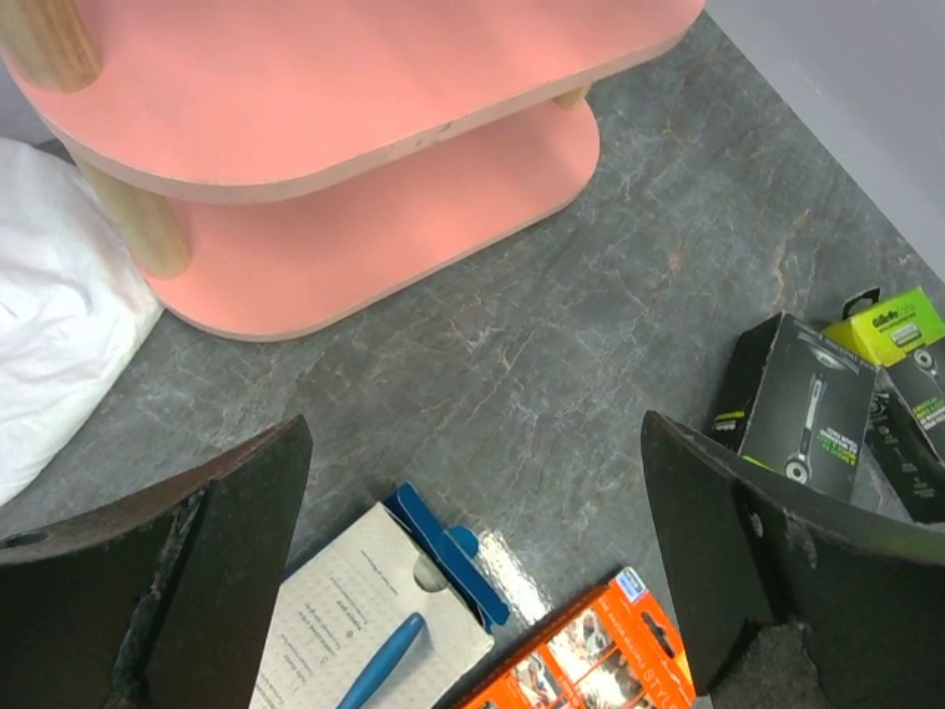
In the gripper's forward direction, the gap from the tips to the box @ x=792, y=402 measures 0.17 meters.
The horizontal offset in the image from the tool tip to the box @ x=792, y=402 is 0.24 meters right.
